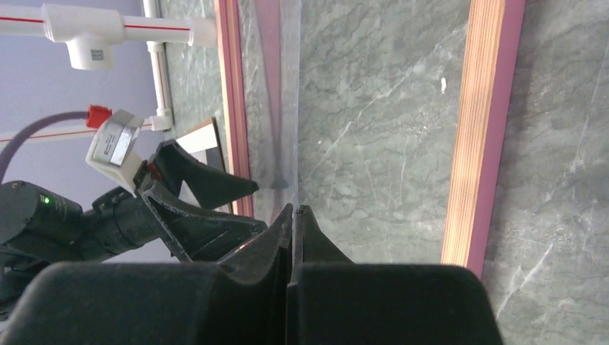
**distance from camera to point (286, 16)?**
Approximately 29.3 cm

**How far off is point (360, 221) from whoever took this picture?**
Approximately 26.2 cm

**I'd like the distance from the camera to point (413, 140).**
Approximately 20.5 cm

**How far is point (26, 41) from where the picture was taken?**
Approximately 71.5 cm

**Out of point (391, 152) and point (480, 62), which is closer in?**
Point (480, 62)

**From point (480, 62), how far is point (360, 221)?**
Approximately 15.5 cm

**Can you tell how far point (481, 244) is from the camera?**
Approximately 16.9 cm

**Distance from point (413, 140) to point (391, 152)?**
Approximately 2.0 cm

